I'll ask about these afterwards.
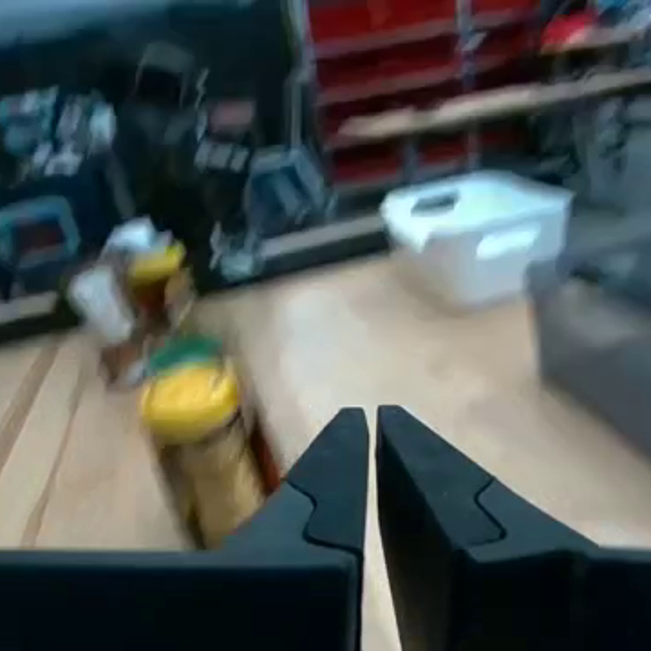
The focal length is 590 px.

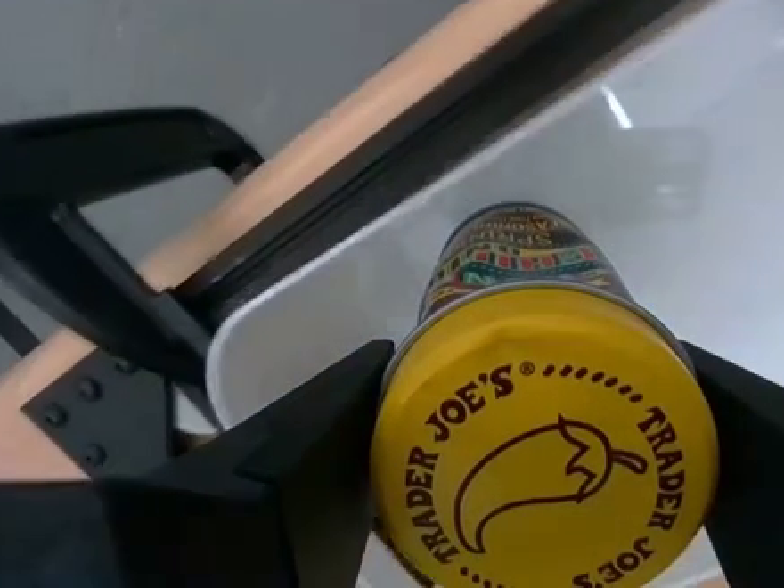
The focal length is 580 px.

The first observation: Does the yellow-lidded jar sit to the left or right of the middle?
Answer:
Left
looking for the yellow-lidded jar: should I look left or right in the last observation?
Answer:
Right
